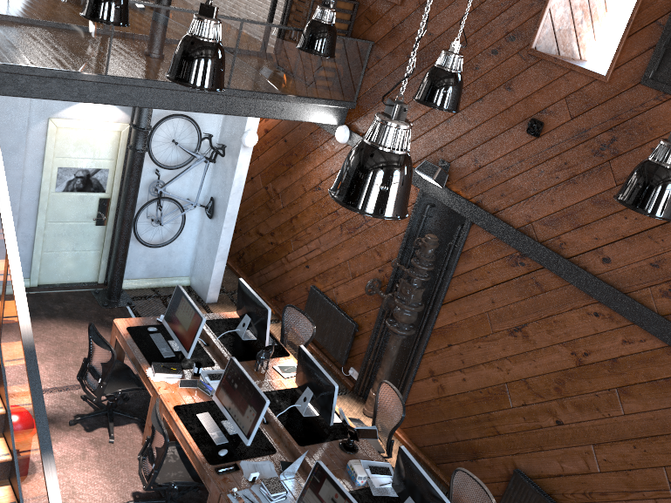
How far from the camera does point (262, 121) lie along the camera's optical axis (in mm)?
11101

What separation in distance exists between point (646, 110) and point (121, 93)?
4.90 meters

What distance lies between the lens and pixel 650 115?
21.4ft

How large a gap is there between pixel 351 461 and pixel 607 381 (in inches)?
93.0

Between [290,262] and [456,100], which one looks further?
[290,262]

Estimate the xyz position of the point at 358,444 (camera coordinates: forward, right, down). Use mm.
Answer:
(7368, 216, 1844)

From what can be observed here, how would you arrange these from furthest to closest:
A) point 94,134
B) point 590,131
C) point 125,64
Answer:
point 94,134 → point 125,64 → point 590,131

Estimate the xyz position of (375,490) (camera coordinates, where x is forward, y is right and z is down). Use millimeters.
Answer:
(6800, 354, 2111)

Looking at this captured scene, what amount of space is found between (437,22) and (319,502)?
514 centimetres

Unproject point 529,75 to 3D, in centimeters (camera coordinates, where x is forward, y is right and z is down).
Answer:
(745, 182, -166)

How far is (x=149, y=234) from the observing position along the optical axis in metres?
10.3

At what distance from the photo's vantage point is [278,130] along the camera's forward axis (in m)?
10.8

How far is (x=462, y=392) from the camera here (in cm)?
822

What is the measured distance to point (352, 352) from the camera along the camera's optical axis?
9.63 metres

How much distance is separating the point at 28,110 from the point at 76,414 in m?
3.46

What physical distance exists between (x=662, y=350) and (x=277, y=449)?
3392 mm

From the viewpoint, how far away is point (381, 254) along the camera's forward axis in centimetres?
916

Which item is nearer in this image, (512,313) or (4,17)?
(4,17)

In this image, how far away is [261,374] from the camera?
8.00m

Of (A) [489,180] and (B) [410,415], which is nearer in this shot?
(A) [489,180]

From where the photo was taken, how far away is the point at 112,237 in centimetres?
1001

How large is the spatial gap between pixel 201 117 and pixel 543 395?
5.41 m

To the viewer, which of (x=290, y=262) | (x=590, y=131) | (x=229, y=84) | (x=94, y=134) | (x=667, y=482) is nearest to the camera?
(x=667, y=482)
